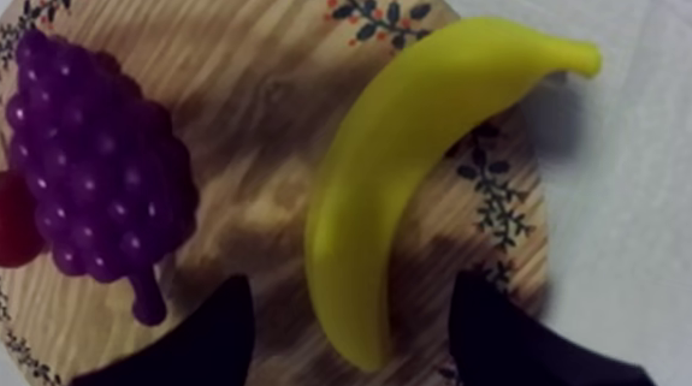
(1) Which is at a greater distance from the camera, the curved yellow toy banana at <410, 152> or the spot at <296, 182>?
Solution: spot at <296, 182>
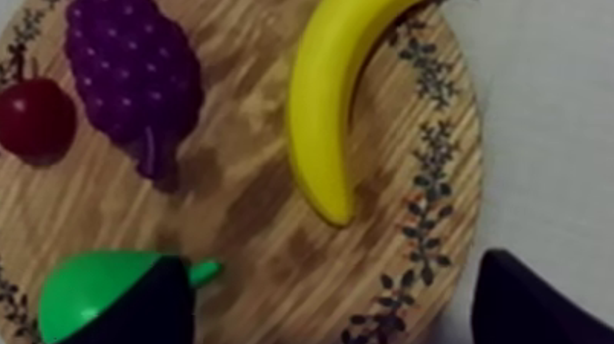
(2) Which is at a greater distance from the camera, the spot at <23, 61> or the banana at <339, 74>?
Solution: spot at <23, 61>
